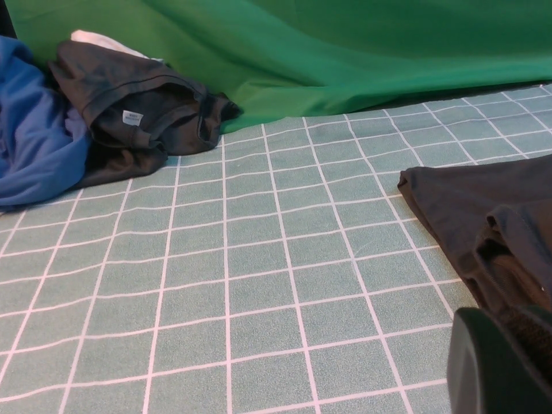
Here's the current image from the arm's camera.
**How far back from the lens is the spot at (410, 78)? Roughly is fine.**
0.61 m

**For the spot at (237, 312) and the spot at (292, 137), whose distance to the camera is larger?**
The spot at (292, 137)

**What depth would a depth sensor at the camera report for the spot at (306, 211)? Roughly is fine.**
0.45 m

**How much distance separates the camera from the spot at (23, 197)? Roughly is fine.**
0.50 m

**I want to know how far the spot at (76, 144) is from the camera. Roughly is fine.**
0.51 m

**How far away does the spot at (297, 234) sit from the point where this was shot? Roughly is fine.**
0.42 m

